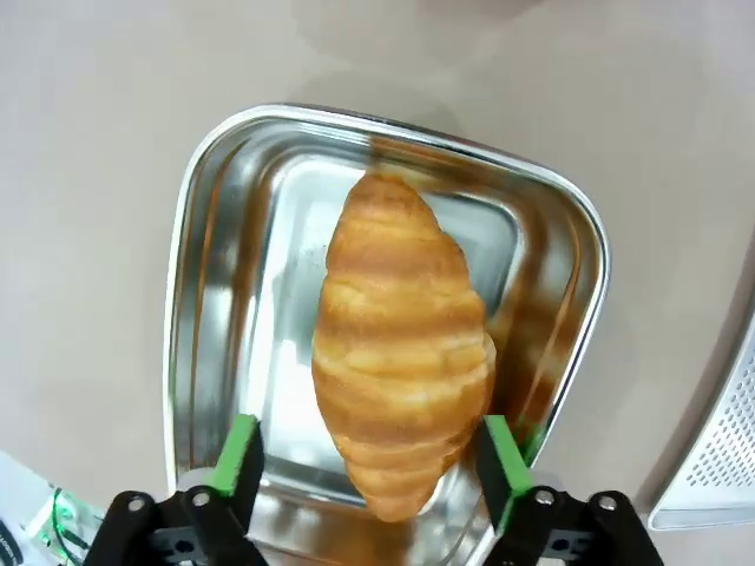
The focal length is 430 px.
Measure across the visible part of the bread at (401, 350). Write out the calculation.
Physical size ~ 5.7 cm
Edges: (314, 336), (493, 365)
Size in the image = sqrt((493 - 314)**2 + (365 - 336)**2) = 181 px
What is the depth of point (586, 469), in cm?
19.5
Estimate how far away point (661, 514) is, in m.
0.199
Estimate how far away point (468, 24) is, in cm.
13.9
